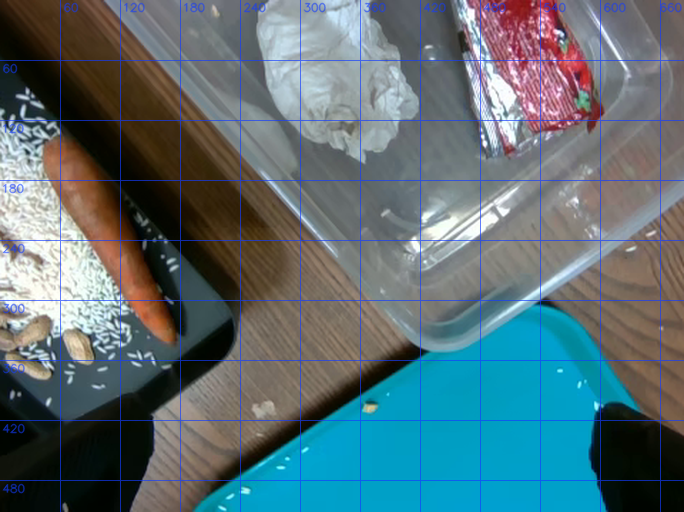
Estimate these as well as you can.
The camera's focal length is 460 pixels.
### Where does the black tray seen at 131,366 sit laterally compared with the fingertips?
0.152 m to the left

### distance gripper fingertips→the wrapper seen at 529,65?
Roughly 0.191 m

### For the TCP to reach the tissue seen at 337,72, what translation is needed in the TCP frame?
0.017 m to the left, 0.056 m up and 0.158 m forward

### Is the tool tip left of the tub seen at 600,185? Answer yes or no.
Yes

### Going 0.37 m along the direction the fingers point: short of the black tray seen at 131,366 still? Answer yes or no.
No

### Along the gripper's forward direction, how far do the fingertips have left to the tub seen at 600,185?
Roughly 0.193 m

